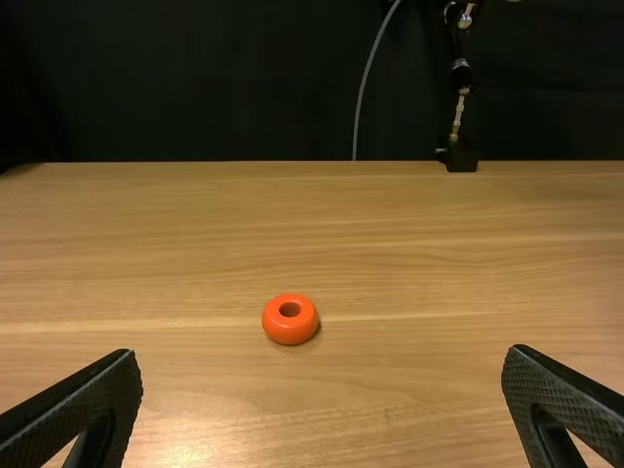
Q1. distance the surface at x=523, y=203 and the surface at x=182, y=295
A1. about 0.437 m

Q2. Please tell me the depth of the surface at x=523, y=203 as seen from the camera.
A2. about 0.503 m

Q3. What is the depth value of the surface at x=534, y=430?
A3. about 0.069 m

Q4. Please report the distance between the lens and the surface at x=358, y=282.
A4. about 0.355 m

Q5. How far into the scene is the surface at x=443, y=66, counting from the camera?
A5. about 0.640 m

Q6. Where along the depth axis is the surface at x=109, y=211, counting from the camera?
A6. about 0.460 m

